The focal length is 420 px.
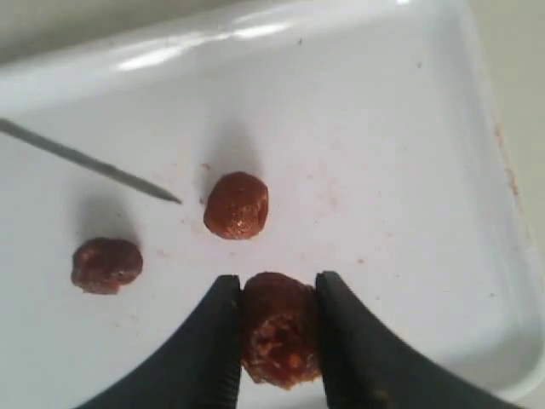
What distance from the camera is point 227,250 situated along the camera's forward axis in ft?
0.623

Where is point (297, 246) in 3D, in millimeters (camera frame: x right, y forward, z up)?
(12, 191, -27)

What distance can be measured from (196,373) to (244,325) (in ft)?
0.121

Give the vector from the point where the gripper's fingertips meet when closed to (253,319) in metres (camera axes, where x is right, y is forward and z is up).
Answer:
(-0.006, -0.015, 0.001)

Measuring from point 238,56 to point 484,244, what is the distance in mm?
141

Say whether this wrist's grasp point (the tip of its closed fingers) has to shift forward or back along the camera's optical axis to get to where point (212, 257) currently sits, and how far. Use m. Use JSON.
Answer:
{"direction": "forward", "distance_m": 0.070}

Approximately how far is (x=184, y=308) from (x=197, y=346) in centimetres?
11.4

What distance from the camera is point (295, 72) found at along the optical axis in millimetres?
192

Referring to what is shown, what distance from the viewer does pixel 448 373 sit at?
7.0 centimetres

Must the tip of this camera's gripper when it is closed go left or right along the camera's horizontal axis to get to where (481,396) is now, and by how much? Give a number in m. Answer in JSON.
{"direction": "right", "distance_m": 0.029}

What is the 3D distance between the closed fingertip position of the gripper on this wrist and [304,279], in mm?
73

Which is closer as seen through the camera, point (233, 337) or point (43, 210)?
point (233, 337)

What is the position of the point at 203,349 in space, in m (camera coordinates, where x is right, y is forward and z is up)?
(-0.013, 0.079, -0.030)

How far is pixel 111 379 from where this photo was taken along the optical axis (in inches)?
7.45

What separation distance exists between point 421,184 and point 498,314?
0.068 meters

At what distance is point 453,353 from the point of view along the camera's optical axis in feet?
0.626

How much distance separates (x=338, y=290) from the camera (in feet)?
0.338

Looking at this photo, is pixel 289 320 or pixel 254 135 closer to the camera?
pixel 289 320

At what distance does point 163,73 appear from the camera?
18.9cm

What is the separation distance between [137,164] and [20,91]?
0.059m

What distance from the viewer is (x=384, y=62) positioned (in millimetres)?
194

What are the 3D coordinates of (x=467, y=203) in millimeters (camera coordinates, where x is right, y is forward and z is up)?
(90, 194, -7)

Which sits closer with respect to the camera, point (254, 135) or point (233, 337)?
point (233, 337)

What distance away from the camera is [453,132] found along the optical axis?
19.4cm
